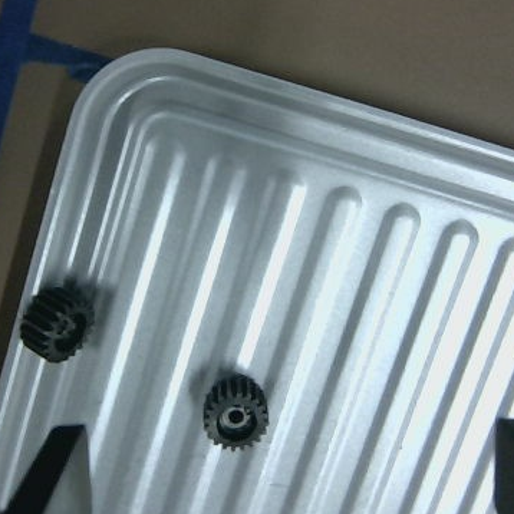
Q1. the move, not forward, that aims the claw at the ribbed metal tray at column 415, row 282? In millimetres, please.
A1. right 48 mm; up 22 mm

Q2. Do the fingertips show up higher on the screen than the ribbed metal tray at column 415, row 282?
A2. no

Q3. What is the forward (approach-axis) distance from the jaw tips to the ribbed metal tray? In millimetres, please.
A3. about 67 mm

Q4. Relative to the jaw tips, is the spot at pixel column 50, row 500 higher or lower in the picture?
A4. lower

